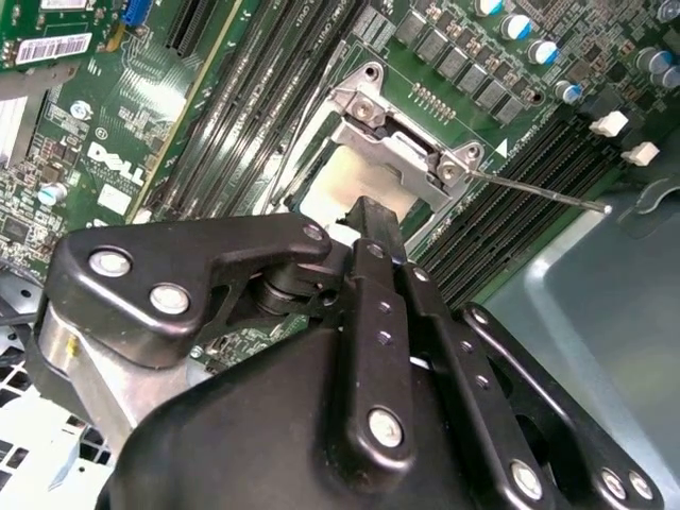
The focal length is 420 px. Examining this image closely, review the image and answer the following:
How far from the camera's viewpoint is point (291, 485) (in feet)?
0.182

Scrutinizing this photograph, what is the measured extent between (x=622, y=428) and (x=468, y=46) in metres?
0.147

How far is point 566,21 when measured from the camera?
15.8 cm

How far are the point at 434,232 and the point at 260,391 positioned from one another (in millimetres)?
154

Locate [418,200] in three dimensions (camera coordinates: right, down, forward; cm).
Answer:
(3.6, -2.4, 19.3)

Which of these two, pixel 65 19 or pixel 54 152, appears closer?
pixel 65 19

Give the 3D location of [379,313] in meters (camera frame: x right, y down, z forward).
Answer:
(0.009, 0.013, 0.090)

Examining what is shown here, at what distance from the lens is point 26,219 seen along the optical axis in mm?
206

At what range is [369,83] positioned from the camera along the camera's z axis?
0.557 ft

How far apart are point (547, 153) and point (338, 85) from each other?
0.312ft

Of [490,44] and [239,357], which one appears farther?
[239,357]

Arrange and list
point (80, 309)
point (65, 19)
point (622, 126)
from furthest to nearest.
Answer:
point (622, 126)
point (65, 19)
point (80, 309)

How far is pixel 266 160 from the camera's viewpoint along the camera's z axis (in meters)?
0.187

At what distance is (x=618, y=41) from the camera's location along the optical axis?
161mm

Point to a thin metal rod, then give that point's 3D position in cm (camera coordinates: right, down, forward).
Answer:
(541,191), at (6.9, -2.1, 14.2)

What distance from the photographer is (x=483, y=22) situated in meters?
0.158

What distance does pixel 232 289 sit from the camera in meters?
0.095
